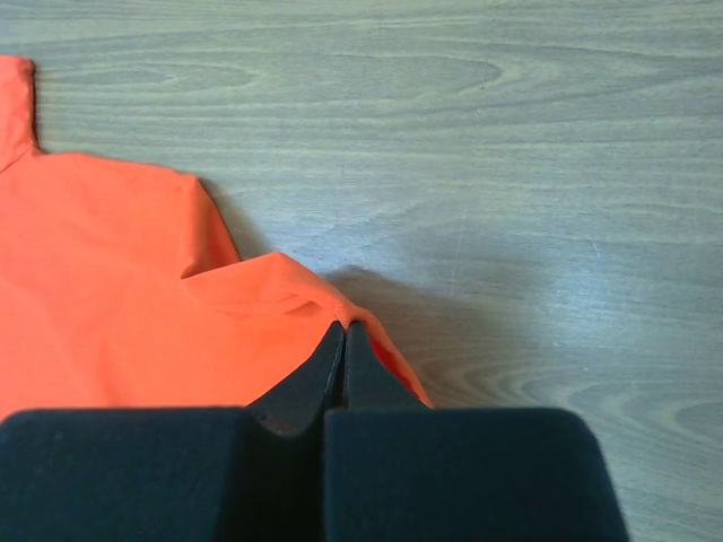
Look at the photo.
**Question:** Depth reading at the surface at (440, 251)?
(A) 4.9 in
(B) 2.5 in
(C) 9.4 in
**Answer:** (C) 9.4 in

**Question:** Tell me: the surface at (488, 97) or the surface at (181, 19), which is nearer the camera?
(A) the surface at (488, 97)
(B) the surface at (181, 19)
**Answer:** (A) the surface at (488, 97)

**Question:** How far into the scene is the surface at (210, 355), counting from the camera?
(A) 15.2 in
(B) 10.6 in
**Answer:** (B) 10.6 in

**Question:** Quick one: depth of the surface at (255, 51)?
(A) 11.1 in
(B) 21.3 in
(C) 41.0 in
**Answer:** (A) 11.1 in

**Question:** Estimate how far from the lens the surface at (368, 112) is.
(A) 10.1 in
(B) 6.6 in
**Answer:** (A) 10.1 in

